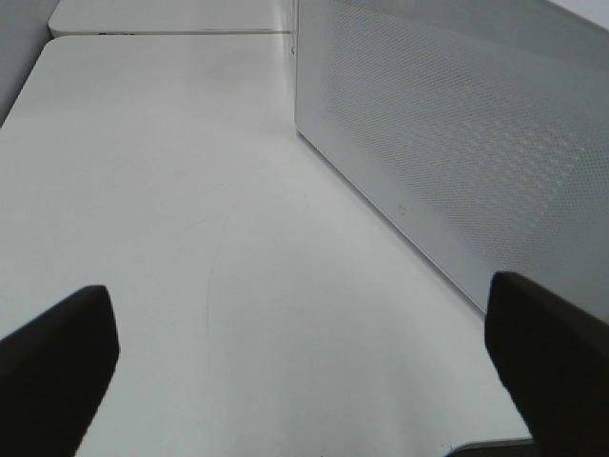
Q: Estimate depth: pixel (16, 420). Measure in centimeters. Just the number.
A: 8.2
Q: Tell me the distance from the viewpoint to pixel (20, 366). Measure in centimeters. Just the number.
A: 8.4
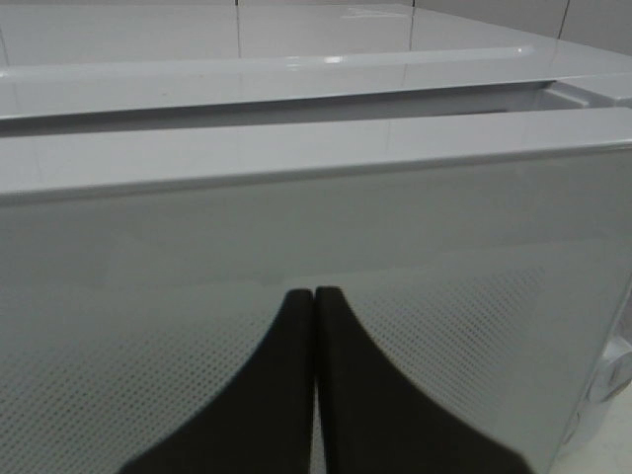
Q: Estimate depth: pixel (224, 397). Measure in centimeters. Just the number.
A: 7.5
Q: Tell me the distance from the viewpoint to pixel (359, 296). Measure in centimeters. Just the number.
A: 14.1
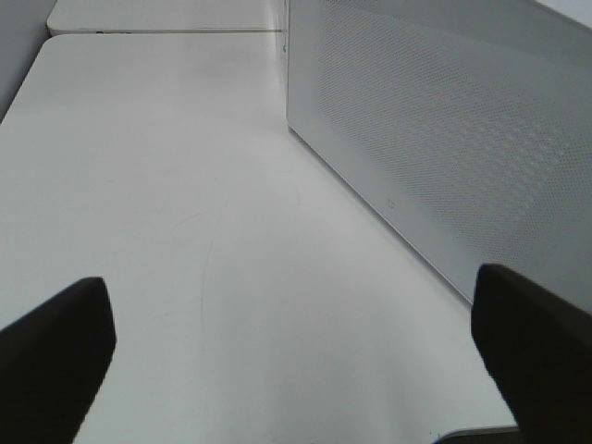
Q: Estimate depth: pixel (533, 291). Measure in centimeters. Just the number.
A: 10.2
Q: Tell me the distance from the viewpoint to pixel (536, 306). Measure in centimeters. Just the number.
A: 9.5
